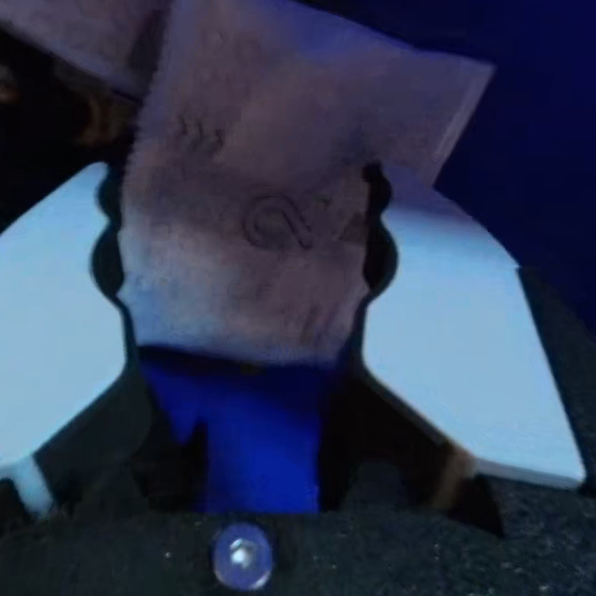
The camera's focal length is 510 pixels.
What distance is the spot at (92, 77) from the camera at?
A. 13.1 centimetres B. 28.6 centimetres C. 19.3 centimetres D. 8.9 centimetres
A.
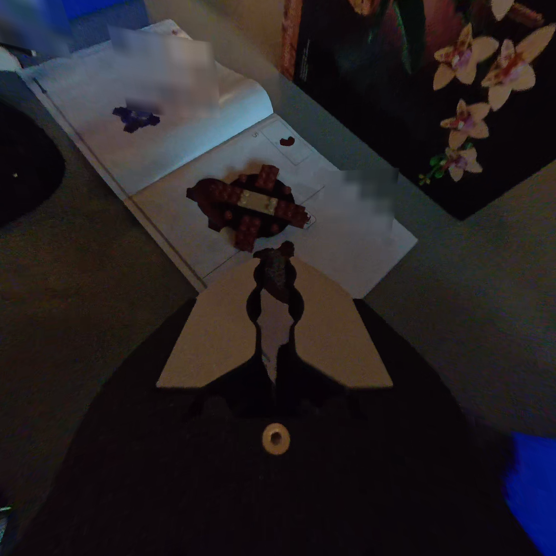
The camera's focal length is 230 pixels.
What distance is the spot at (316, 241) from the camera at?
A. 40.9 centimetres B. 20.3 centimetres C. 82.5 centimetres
B.
